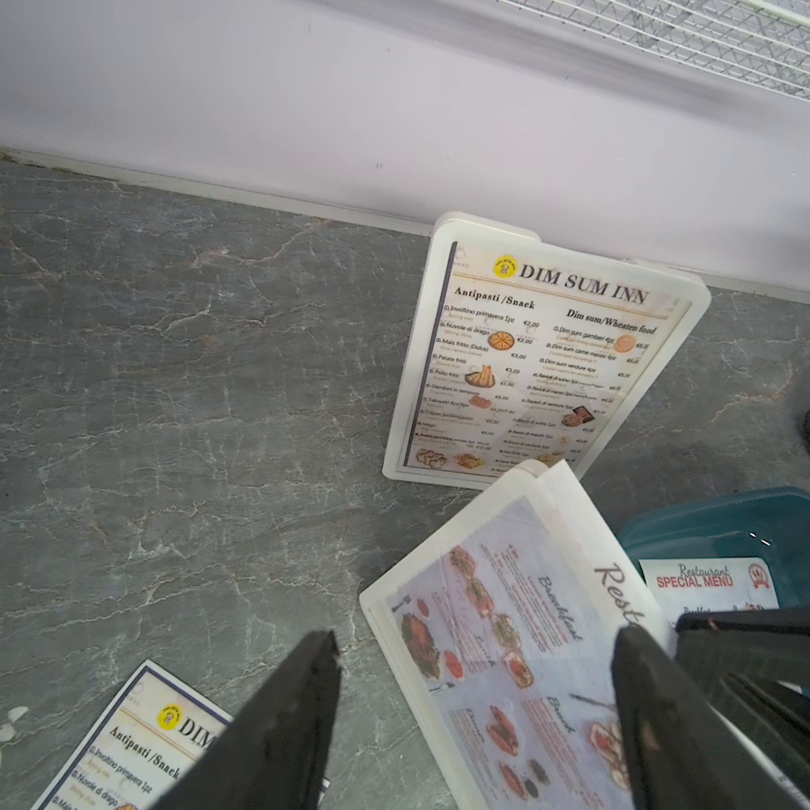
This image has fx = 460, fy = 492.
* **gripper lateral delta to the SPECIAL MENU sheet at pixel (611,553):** 0.051 m right
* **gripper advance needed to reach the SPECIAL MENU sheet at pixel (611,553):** 0.059 m
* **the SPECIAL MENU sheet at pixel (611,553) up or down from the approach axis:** down
